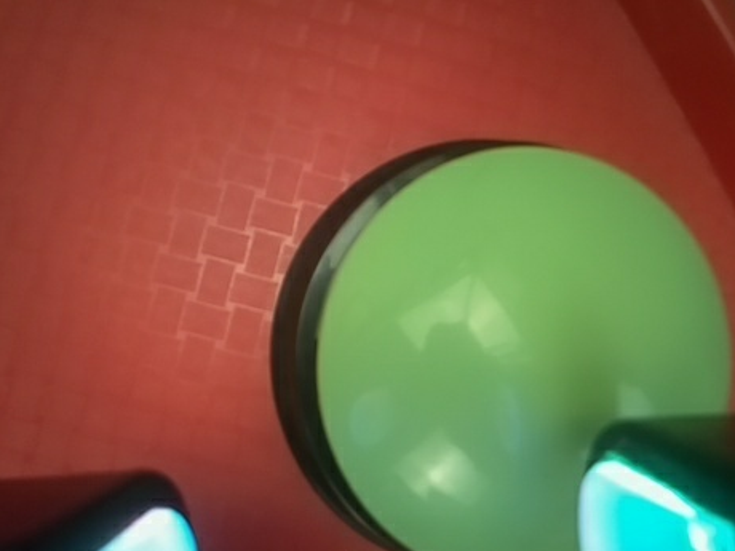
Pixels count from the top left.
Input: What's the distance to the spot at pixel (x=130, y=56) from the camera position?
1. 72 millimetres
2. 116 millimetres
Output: 2
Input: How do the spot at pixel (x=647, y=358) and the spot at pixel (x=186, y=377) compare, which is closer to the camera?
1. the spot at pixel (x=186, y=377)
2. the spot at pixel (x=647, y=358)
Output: 2
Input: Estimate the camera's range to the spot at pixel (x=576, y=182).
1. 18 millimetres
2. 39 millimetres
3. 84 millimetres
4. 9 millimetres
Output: 3
